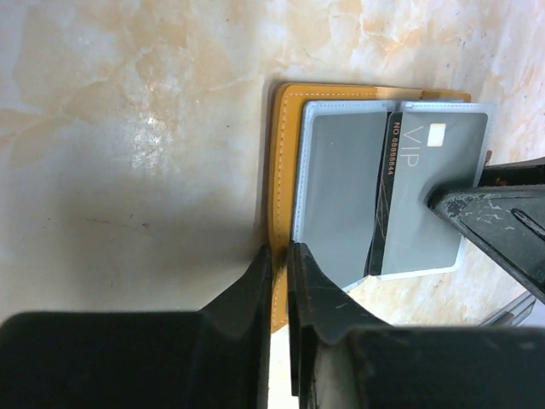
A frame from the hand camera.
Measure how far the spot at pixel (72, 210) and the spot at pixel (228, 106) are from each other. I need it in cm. 5.5 cm.
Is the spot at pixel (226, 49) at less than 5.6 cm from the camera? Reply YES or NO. NO.
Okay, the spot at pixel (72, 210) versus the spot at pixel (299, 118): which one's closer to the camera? The spot at pixel (72, 210).
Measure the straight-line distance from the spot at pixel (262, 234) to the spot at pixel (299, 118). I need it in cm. 4.8 cm.
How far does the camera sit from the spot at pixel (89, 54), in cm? 9.0 cm.
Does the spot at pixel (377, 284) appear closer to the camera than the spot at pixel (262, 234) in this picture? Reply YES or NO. NO.
